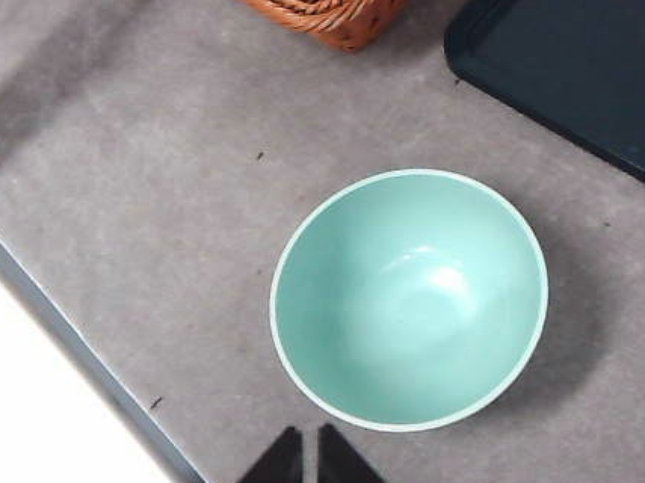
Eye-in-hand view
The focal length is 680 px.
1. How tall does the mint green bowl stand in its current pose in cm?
Around 3.9 cm
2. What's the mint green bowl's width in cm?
Around 12.5 cm
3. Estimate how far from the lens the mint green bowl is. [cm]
Around 34.8 cm
